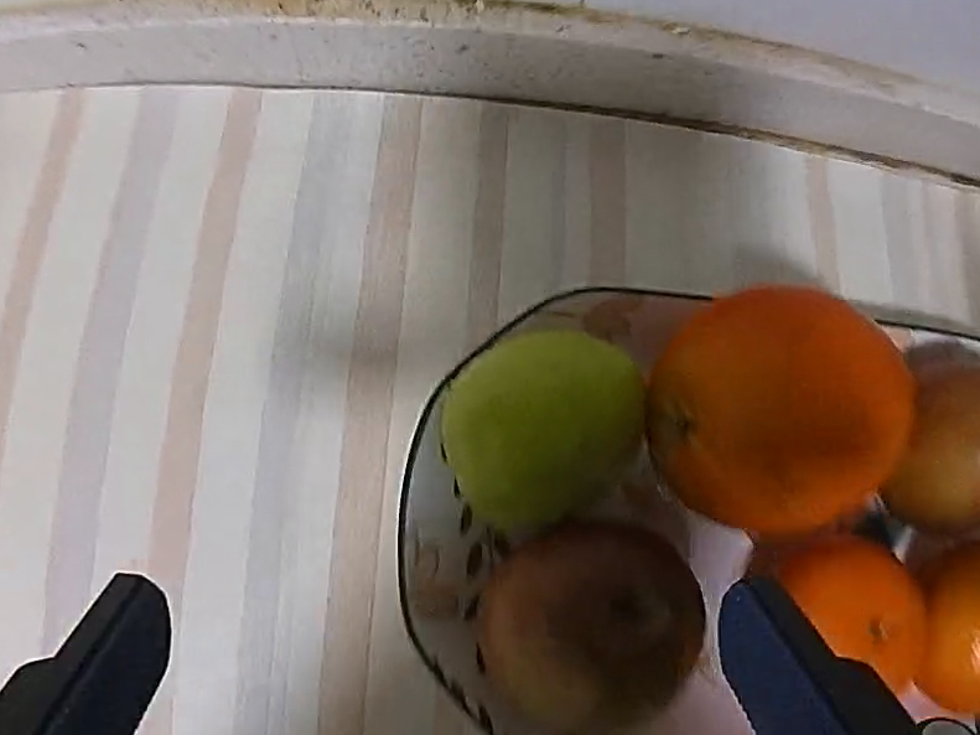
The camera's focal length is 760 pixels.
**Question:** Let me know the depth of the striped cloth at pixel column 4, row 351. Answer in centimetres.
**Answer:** 25

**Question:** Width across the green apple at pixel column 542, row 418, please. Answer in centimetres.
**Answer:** 6

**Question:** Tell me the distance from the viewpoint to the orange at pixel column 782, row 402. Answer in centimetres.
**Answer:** 18

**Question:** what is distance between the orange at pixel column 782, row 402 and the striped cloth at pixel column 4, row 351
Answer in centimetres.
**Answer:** 26

